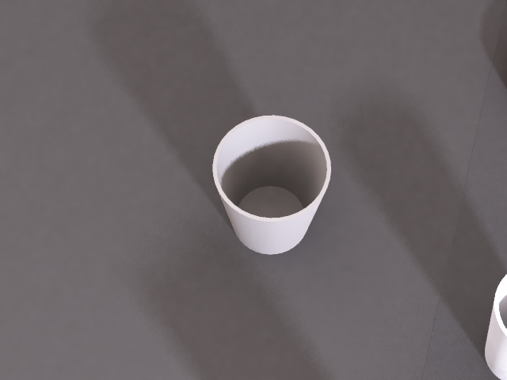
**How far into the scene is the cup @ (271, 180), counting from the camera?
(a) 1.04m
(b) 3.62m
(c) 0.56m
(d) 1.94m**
(a) 1.04m

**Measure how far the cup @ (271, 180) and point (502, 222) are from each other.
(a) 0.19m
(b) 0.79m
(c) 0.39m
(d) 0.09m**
(a) 0.19m

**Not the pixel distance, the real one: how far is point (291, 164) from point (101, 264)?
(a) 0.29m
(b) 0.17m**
(b) 0.17m

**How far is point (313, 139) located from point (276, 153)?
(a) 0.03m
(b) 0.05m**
(b) 0.05m

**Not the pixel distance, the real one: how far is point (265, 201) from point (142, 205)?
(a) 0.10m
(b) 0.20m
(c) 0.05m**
(a) 0.10m

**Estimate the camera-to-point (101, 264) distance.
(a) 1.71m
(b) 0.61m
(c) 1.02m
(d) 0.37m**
(c) 1.02m

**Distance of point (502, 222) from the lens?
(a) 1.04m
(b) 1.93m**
(a) 1.04m

